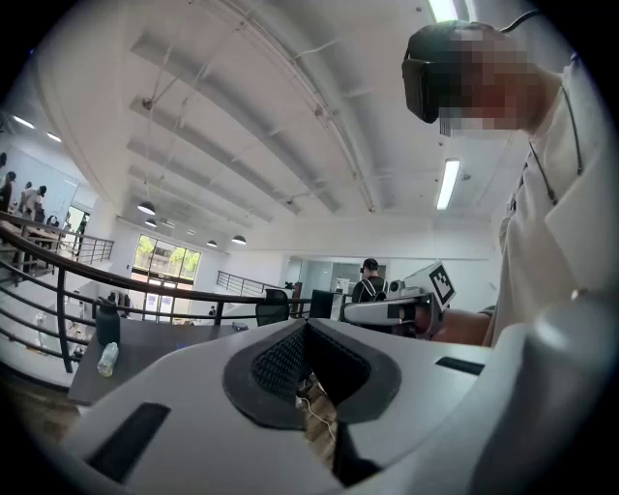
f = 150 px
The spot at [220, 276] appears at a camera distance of 7.33 m.
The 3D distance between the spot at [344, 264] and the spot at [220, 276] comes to 6.57 m.
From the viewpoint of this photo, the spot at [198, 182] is 3.70 m away.
